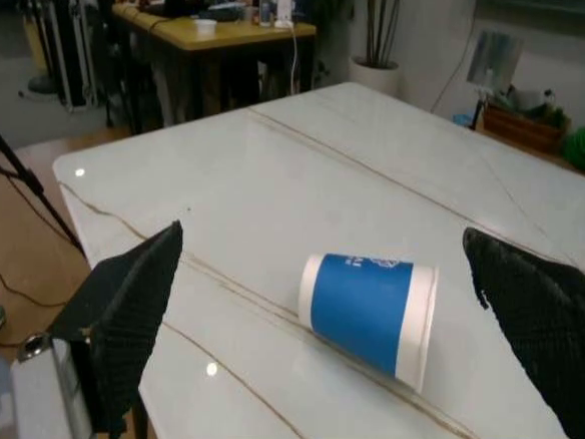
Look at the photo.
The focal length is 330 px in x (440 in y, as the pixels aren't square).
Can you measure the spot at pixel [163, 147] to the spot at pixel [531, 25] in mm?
Approximately 2243 mm.
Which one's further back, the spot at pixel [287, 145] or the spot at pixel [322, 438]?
The spot at pixel [287, 145], I'd say.
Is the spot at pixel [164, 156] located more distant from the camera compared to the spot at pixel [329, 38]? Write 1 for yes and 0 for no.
0
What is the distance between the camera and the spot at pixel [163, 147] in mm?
That's 618 mm.
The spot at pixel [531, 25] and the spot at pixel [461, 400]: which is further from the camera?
I think the spot at pixel [531, 25].
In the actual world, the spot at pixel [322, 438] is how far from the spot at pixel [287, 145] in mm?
Roughly 464 mm in a straight line.
